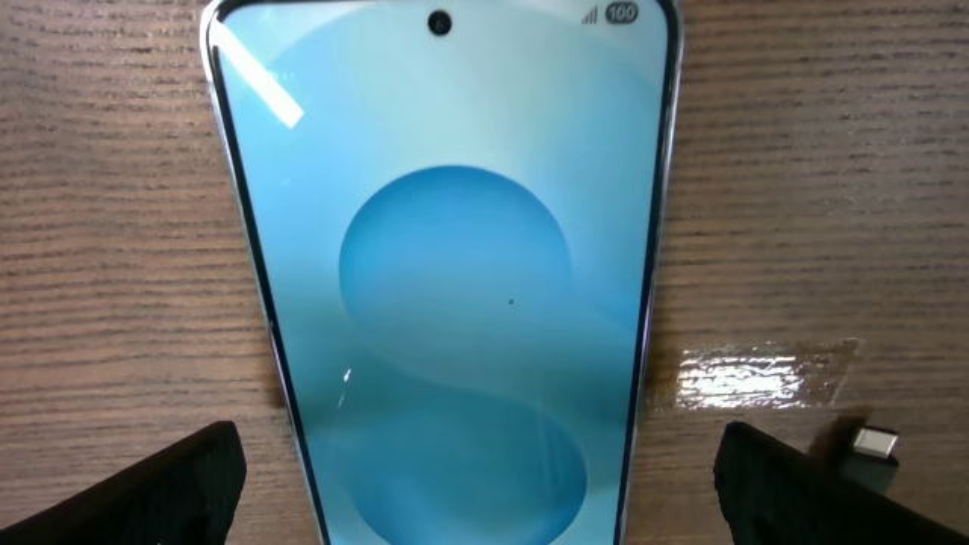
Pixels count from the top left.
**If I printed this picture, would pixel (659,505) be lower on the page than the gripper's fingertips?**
Yes.

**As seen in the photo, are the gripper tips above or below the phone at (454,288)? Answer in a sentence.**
The gripper tips appear below the phone at (454,288) in the photo.

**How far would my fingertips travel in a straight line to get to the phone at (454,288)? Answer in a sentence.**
From the fingertips, the distance to the phone at (454,288) comes to 3.2 centimeters.

